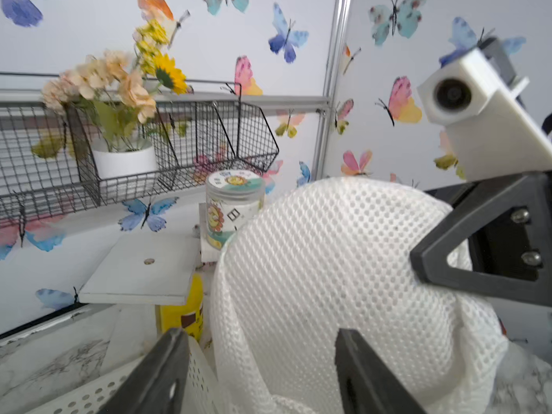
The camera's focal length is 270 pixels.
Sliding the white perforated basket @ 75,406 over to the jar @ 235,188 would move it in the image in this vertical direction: up.
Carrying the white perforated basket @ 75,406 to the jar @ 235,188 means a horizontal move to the right in the frame.
